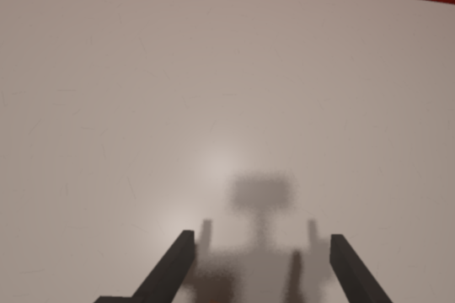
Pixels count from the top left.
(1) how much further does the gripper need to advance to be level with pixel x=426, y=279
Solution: 8.6cm
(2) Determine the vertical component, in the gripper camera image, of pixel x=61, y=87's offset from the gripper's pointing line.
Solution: up 12.5cm
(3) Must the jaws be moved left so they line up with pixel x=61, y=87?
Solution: yes
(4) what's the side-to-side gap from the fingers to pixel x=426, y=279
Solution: right 18.6cm
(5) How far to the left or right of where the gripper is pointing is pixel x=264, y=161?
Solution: right 0.3cm
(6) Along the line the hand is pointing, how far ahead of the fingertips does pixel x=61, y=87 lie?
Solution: 8.2cm
